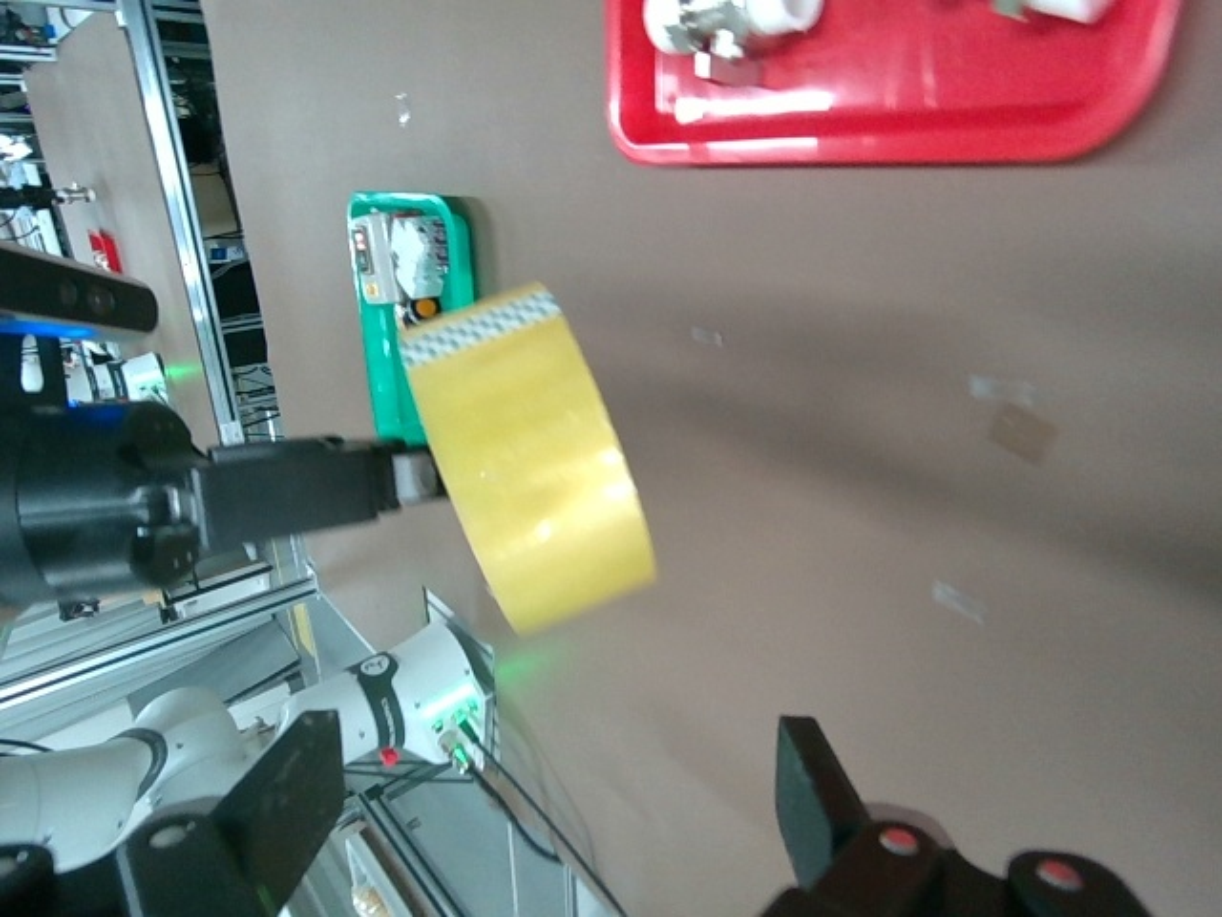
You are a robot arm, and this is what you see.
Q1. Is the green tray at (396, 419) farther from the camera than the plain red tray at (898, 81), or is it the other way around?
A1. The green tray.

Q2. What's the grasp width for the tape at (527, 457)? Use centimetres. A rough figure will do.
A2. 5 centimetres wide.

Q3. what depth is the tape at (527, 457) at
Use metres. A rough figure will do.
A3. Depth: 0.20 metres.

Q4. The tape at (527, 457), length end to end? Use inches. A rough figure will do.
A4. It's about 4 inches long.

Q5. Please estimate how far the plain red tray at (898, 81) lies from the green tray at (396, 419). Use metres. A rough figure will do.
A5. About 0.76 metres.

